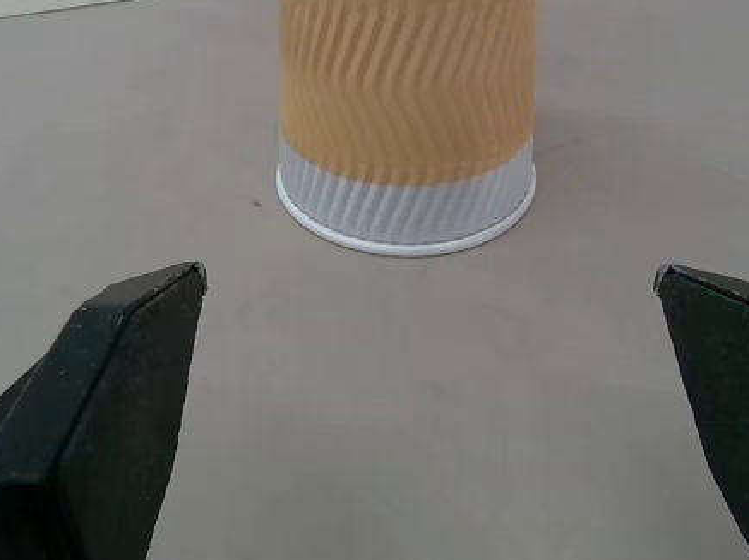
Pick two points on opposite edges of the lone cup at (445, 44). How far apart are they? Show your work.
Actual size ≈ 6.2 cm
Edge pixels: (280, 42), (537, 46)
Size in pixels = √((537 − 280)² + (46 − 42)²) = 257 px
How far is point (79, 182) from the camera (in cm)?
19.6
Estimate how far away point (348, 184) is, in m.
0.166
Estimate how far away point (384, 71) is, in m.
0.149
